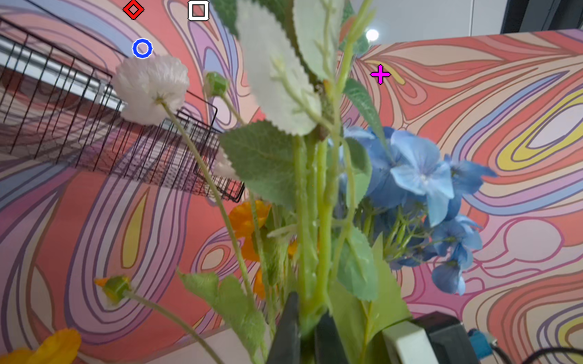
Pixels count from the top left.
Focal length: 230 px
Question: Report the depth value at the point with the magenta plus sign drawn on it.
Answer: Close to 72.8 cm.

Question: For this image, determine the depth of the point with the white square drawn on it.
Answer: Close to 45.0 cm.

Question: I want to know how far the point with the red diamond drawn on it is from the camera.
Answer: Roughly 37.9 cm from the viewpoint.

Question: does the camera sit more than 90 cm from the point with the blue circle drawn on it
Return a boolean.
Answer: false

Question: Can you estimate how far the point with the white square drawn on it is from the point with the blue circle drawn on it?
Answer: Around 13.3 cm, point to point.

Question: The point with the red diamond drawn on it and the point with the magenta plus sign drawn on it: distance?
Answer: Somewhere around 65.2 cm.

